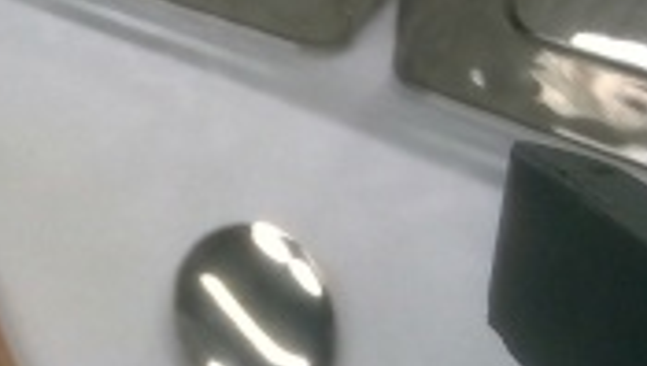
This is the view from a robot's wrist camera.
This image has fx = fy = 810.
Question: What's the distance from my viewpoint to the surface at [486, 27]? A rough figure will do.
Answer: roughly 0.23 metres

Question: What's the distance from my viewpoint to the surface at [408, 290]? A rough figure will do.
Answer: roughly 0.21 metres

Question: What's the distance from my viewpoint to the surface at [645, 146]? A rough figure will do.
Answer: roughly 0.23 metres

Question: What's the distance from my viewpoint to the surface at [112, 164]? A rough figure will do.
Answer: roughly 0.23 metres

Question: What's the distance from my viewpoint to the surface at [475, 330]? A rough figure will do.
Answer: roughly 0.20 metres

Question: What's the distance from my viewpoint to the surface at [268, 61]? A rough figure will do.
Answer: roughly 0.27 metres

